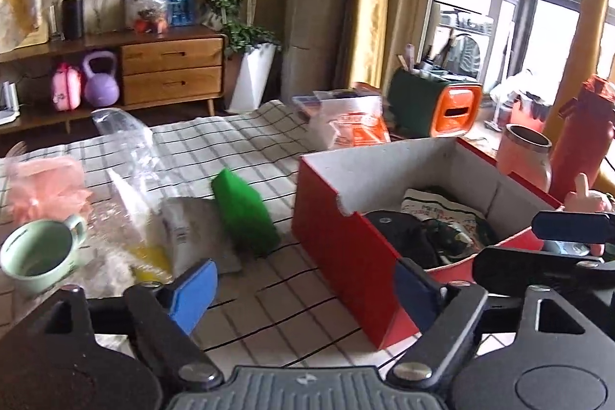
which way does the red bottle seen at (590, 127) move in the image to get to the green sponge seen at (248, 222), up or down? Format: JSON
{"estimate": "down"}
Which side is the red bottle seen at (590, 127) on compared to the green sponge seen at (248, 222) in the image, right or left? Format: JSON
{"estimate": "right"}
